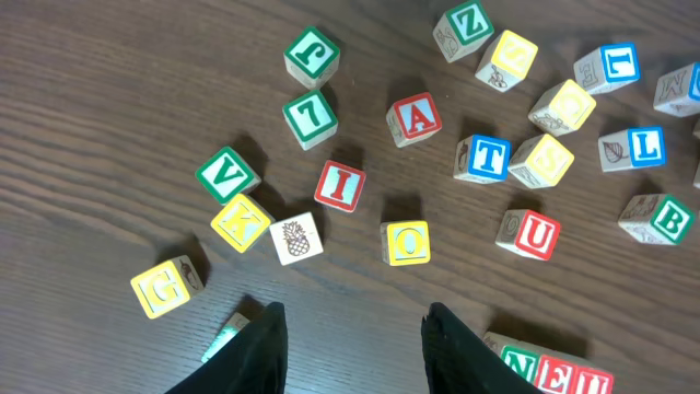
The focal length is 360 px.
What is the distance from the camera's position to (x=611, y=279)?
29.9cm

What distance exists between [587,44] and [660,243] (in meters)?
0.178

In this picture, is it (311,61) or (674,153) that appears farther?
(674,153)

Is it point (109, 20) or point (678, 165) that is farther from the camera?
point (678, 165)

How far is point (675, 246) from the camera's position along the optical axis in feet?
1.004

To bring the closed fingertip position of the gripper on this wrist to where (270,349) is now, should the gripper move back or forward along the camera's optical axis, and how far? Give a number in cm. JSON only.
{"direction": "back", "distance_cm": 1.7}

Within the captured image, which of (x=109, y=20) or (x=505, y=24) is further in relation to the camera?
(x=505, y=24)

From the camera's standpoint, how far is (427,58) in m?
0.293

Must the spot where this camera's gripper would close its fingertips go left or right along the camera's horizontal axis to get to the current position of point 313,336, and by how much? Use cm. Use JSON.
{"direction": "left", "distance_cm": 2.9}

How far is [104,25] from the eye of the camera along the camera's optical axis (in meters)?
0.270

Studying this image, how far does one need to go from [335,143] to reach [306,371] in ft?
0.582

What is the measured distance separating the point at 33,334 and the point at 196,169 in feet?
0.540

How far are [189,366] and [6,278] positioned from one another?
0.145m

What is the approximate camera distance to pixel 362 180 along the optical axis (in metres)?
0.252

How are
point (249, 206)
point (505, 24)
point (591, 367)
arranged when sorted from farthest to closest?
point (505, 24), point (591, 367), point (249, 206)

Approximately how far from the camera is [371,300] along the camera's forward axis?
0.278 m

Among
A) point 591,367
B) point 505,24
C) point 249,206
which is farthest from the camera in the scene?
point 505,24

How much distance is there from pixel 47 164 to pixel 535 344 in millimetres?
404

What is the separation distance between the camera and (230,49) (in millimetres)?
278

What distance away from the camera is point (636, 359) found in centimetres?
29.7

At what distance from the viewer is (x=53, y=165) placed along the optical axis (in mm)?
261

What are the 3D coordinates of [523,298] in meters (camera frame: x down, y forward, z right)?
(0.083, 0.290, 0.140)

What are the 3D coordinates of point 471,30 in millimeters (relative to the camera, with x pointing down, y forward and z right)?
(-126, 266, 90)

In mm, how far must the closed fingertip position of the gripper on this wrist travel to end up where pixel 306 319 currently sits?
191

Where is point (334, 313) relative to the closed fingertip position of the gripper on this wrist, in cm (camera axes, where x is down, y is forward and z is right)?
(5.6, 18.0, -1.3)

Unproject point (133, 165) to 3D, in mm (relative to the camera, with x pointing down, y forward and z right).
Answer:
(-24, 267, -165)

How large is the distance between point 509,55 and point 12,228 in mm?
389
